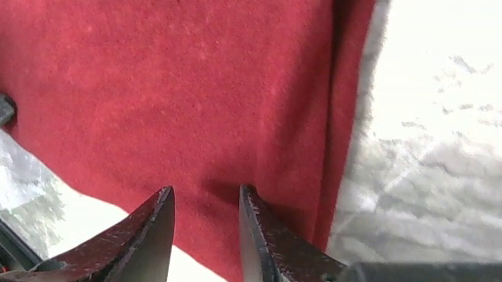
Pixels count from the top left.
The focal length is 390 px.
The maroon cloth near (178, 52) lies roughly 0.056 m from the fingertips.
